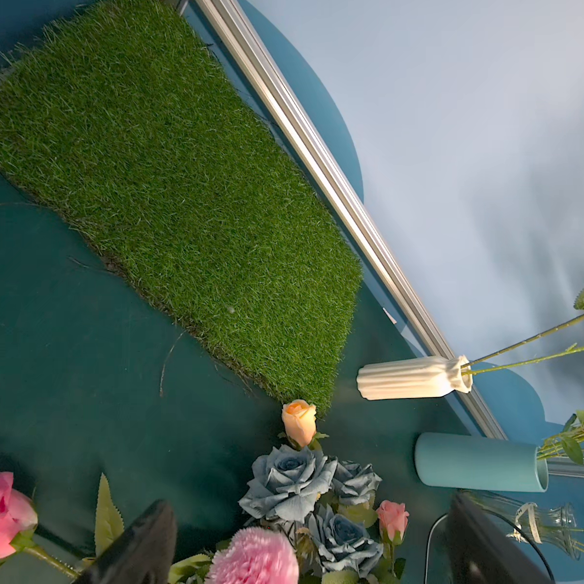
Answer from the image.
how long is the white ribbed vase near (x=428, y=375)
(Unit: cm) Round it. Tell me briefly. Estimated 17 cm.
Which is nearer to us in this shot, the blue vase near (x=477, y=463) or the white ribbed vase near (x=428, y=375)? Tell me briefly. The white ribbed vase, by the look of it.
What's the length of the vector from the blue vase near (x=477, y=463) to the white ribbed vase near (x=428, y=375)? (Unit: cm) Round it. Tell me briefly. Approximately 22 cm.
